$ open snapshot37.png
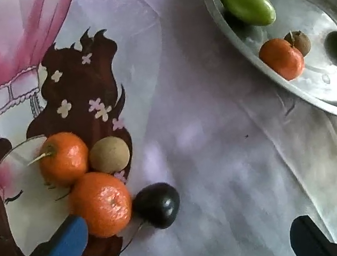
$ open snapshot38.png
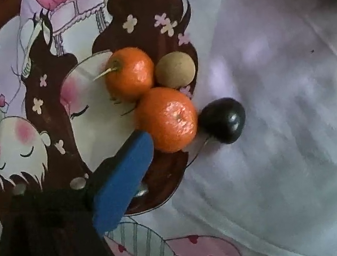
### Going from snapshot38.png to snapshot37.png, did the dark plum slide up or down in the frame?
Down.

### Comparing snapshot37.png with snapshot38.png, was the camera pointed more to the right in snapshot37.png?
Yes.

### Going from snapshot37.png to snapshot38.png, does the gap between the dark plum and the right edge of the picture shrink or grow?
Shrink.

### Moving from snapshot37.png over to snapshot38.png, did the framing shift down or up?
Down.

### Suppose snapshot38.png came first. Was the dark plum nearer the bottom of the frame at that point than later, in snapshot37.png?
No.

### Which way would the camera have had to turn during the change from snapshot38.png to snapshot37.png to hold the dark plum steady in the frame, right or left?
Left.

